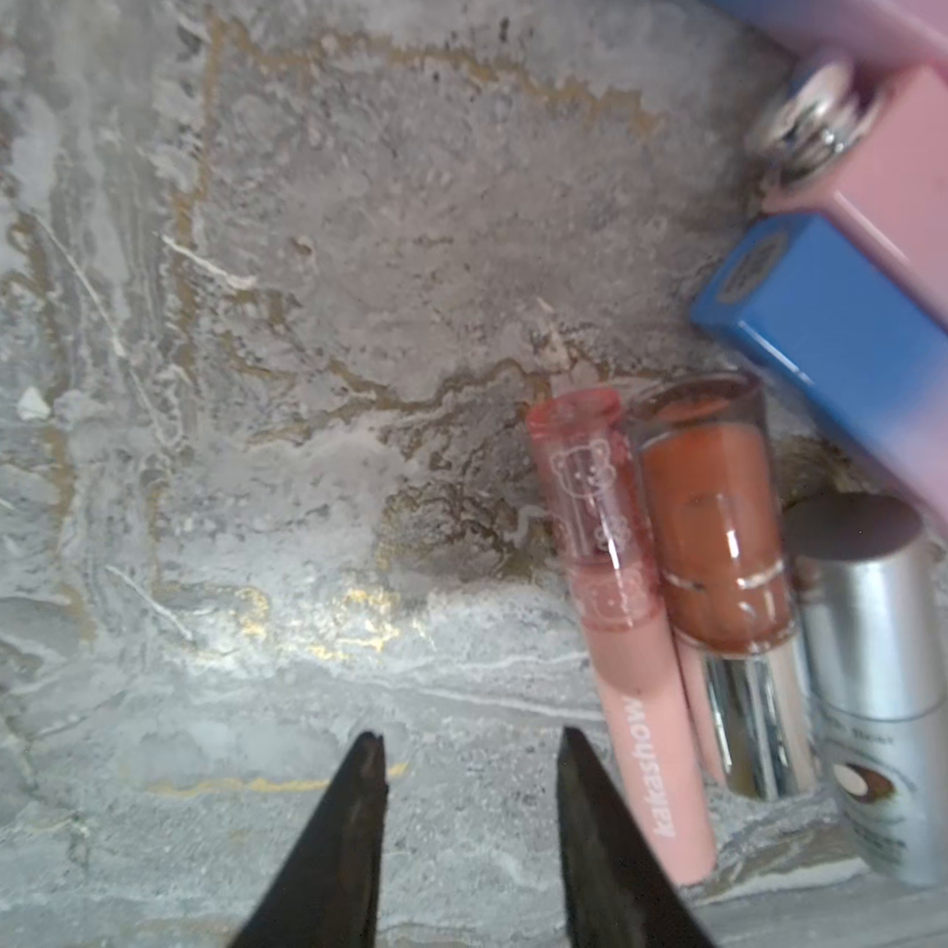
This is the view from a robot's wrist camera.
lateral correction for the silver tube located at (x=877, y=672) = right
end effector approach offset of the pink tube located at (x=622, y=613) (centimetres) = 2
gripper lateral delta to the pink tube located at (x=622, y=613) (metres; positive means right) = 0.03
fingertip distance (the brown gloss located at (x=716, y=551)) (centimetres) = 5
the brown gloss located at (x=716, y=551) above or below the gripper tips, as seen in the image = above
